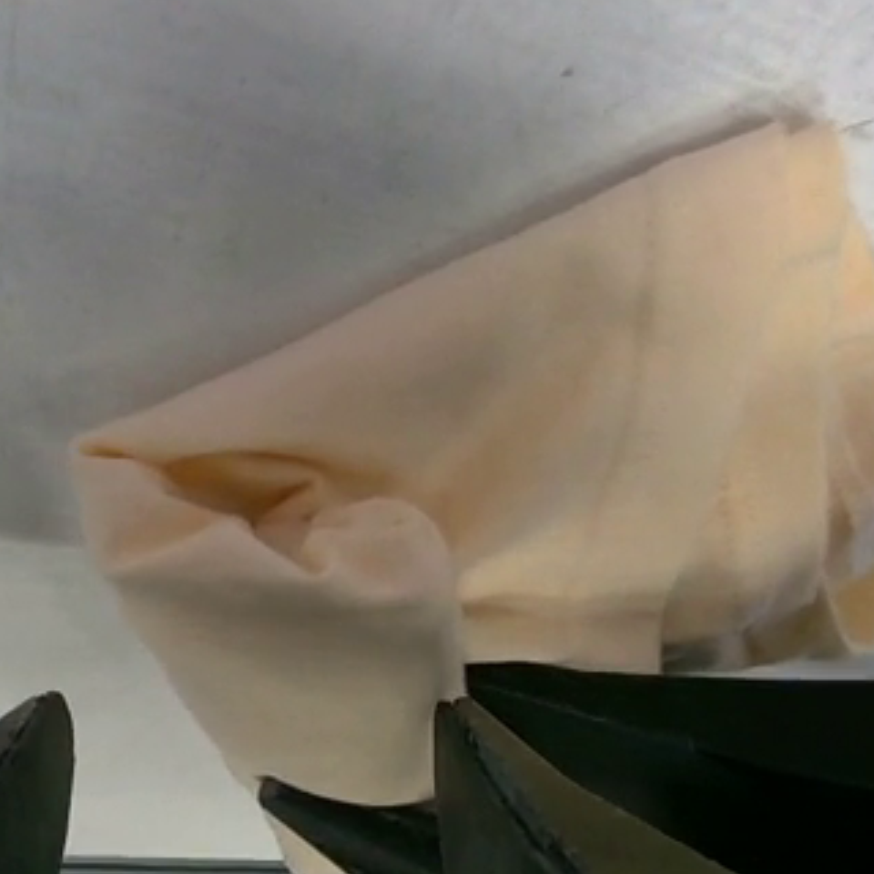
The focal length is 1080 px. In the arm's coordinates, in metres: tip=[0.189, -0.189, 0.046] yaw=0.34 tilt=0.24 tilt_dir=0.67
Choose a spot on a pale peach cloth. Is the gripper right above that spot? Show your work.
Pale peach cloth: pixel (629, 441)
Where the gripper would land: (245, 670)
Offset right in the picture ≈ 0.064 m
Offset up in the picture ≈ 0.018 m
Picture right, in the arm's axes = (cos(yaw), sin(yaw)) = (cos(0.34), sin(0.34)) = (0.943, 0.333)
Picture up, in the arm's axes = (-sin(yaw), cos(yaw)) = (-0.333, 0.943)
Move = offset right × picture right + offset up × picture up = 0.064 × (0.943, 0.333) + 0.018 × (-0.333, 0.943) = (0.054, 0.038) m
Goal = tip + move = (0.189, -0.189) + (0.054, 0.038) = (0.243, -0.151) m
Length of the move = √(0.054² + 0.038²) = 0.066 m
Lined up (within 0.02 m)? 0.066 ≥ 0.02, so no
